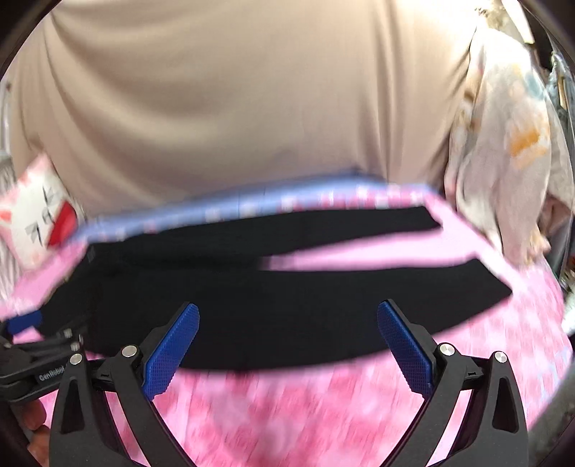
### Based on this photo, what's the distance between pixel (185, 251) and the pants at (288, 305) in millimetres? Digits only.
206

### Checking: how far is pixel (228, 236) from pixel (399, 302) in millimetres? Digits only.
298

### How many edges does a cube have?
12 edges

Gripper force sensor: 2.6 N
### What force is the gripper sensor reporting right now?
2.6 N

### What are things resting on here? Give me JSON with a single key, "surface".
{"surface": "a soft, cloth-covered surface, like a bed sheet"}

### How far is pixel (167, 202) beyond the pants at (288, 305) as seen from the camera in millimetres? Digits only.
319

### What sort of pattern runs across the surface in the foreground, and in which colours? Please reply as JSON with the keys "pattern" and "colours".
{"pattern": "blotchy, flower-like print", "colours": ["pink", "white"]}

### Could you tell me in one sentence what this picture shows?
A black gripper with blue pads on its fingers reaches toward a pair of black pants laid out on a pink and white patterned cloth, with a large beige fabric backdrop behind.

